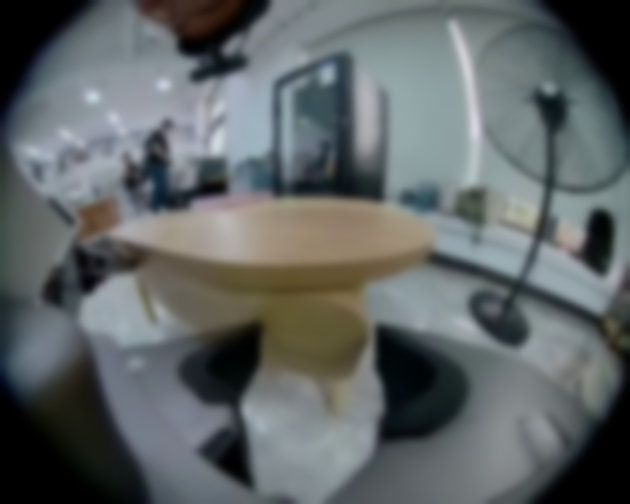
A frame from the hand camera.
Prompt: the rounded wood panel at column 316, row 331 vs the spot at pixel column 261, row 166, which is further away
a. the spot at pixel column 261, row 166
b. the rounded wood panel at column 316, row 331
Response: a. the spot at pixel column 261, row 166

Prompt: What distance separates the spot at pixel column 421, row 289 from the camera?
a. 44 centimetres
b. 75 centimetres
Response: b. 75 centimetres

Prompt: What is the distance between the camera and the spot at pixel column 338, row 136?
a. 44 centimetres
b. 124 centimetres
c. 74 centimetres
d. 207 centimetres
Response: a. 44 centimetres

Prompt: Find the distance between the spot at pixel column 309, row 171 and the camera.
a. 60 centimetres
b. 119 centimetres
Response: a. 60 centimetres

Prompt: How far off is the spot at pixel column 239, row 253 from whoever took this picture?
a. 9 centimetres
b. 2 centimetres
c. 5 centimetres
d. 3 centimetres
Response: a. 9 centimetres

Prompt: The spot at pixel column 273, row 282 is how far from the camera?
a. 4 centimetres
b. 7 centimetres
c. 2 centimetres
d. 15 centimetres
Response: b. 7 centimetres

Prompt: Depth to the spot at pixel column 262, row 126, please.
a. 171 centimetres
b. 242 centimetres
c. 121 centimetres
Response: a. 171 centimetres

